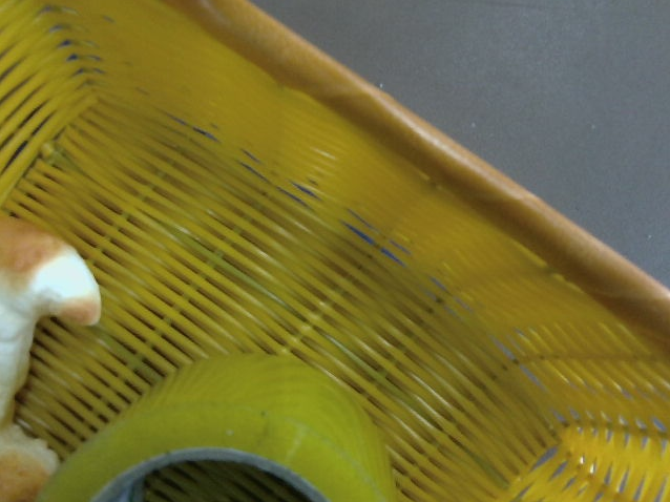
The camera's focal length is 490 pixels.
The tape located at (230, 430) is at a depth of one hundred twenty-five millimetres.
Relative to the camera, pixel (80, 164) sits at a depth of one hundred seventy-nine millimetres.
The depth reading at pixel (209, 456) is one hundred twenty-five millimetres.
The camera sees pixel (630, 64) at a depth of one hundred eighty-two millimetres.
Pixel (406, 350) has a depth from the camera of one hundred seventy-six millimetres.
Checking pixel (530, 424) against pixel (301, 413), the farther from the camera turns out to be pixel (530, 424).
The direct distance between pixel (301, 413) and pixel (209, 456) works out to twenty-six millimetres.
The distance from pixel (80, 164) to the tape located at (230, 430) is one hundred sixteen millimetres.
